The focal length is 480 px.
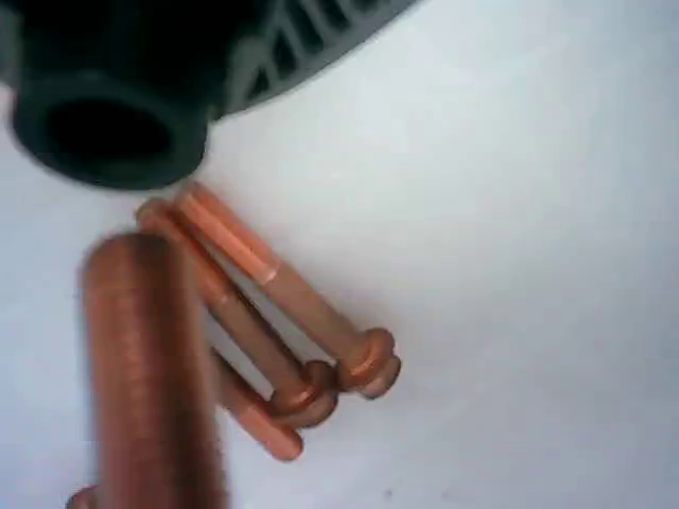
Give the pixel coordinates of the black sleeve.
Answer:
[107,127]

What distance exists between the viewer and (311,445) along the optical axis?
0.709ft

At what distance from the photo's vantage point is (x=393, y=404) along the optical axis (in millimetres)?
226
